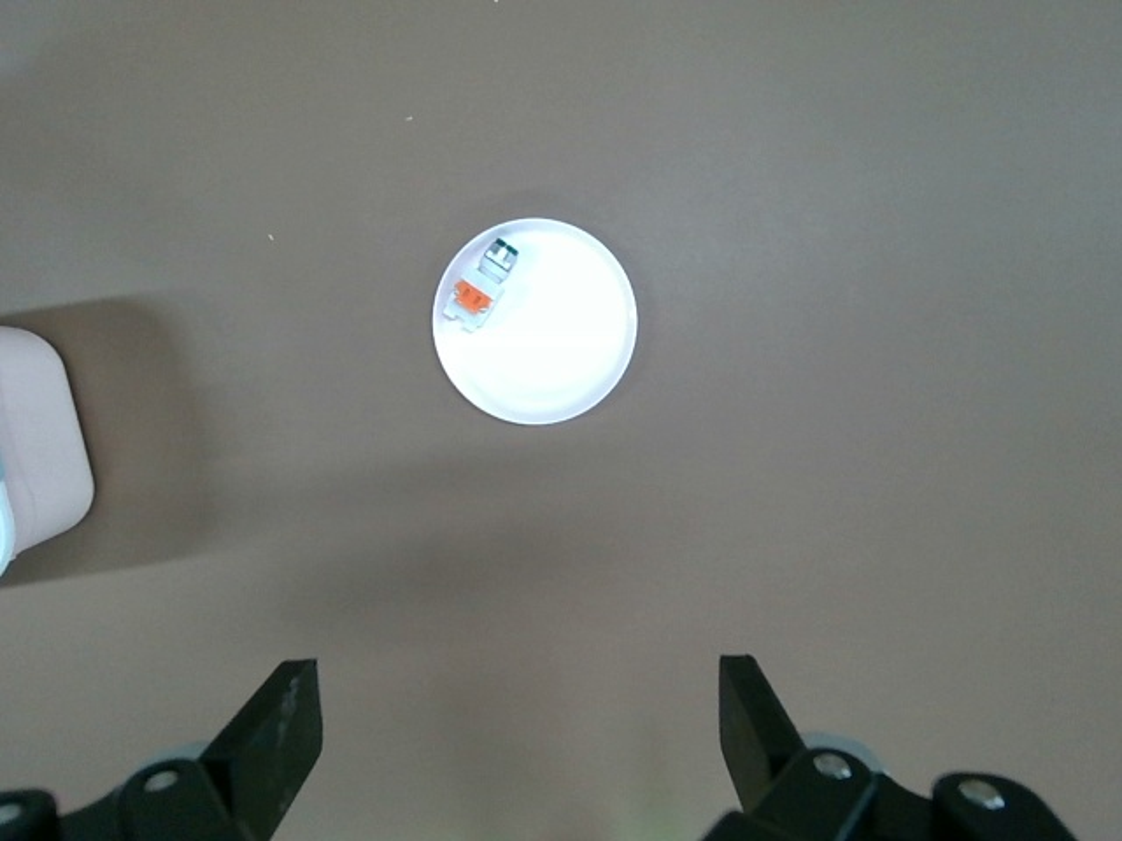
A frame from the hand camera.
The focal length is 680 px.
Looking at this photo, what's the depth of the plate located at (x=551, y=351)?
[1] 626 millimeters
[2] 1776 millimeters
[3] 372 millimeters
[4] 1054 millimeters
1
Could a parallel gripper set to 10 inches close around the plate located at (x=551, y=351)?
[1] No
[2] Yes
2
